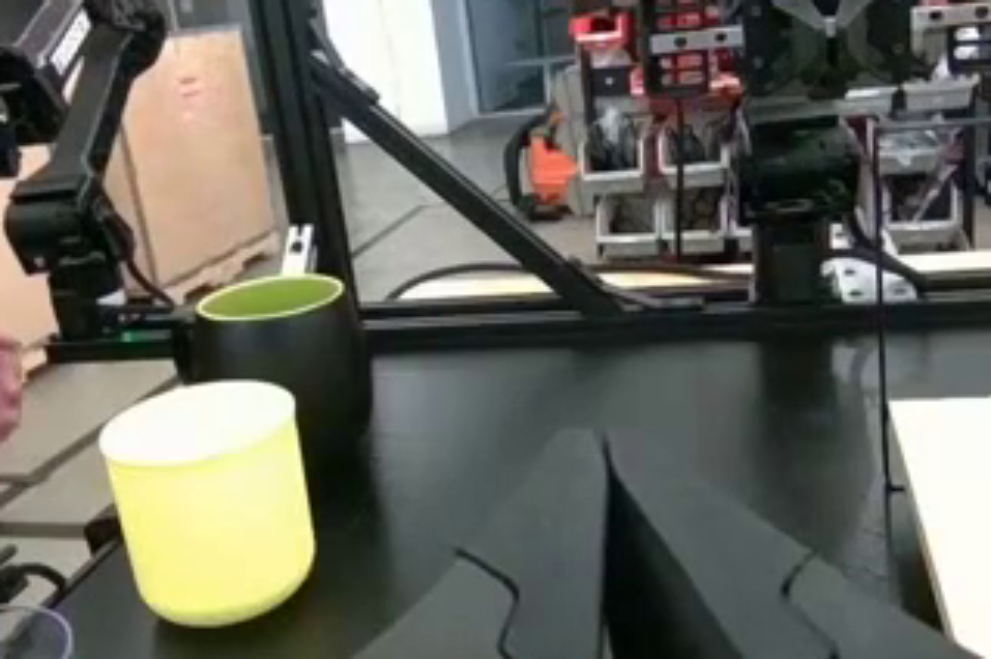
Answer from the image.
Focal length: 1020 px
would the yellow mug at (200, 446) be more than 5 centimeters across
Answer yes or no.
yes

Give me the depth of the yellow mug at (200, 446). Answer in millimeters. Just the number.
425

